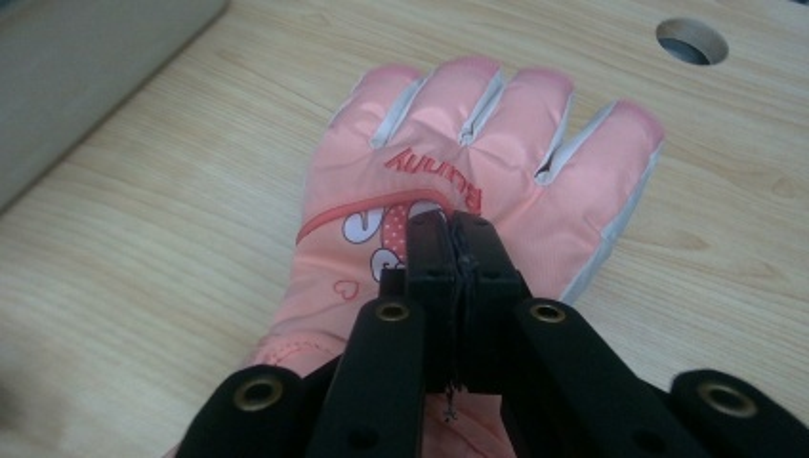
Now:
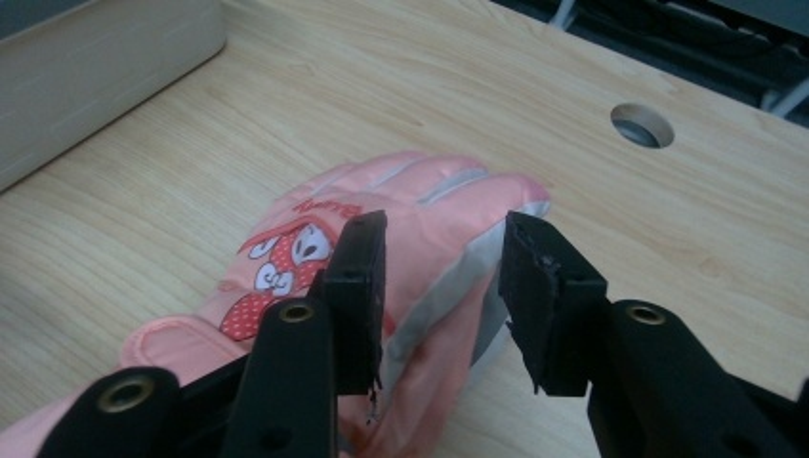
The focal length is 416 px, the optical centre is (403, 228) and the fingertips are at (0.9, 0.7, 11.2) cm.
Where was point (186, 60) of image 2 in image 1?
[191, 22]
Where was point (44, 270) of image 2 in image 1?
[89, 264]
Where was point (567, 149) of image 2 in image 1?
[614, 77]
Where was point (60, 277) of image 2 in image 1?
[108, 270]
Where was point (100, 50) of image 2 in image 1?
[102, 18]
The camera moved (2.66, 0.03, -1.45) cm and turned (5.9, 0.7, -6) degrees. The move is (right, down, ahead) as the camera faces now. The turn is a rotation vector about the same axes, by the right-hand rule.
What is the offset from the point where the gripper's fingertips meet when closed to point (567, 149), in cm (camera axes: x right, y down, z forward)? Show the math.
In image 1: (614, 77)
Lens distortion: small
With the camera's turn undone = (614, 77) rotated by (-5.9, -0.7, 6) degrees = (614, 146)
Shift in x = 614 − 567 = 47 px
Pixels from centre = 614 − 403 = 211 px
Depth = (focal length × move right − pixels from centre × move ahead) / shift = (416 × 2.66 − 211 × (-1.45)) / 47 = (1106.56 − (-305.95)) / 47 = 1412.51 / 47 = 30.1 cm
Right of the camera = (x − centre x) × depth / focal length = (567 − 403) × 30.1 / 416 = 11.9 cm
Down from the camera = (y − centre y) × depth / focal length = (149 − 228) × 30.1 / 416 = -5.7 cm
Offset = (right, down, depth) − fingertips = (11.9, -5.7, 30.1) − (0.9, 0.7, 11.2) = (11.0, -6.4, 18.9) cm
If I closed now, would that point be between the fingertips? no
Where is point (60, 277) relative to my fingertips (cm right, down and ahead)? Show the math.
In image 1: (108, 270)
Lens distortion: small
With the camera's turn undone = (108, 270) rotated by (-5.9, -0.7, 6) degrees = (92, 282)
Shift in x = 92 − 60 = 32 px
Pixels from centre = 92 − 403 = -311 px
Depth = (focal length × move right − pixels from centre × move ahead) / shift = (416 × 2.66 − (-311) × (-1.45)) / 32 = (1106.56 − 450.95) / 32 = 655.61 / 32 = 20.5 cm
Right of the camera ≈ -17.1 cm
Down from the camera ≈ 2.5 cm
Offset = (right, down, depth) − fingertips = (-17.1, 2.5, 20.5) − (0.9, 0.7, 11.2) = (-18.0, 1.8, 9.3) cm
If I closed now, would that point be between the fingertips? no
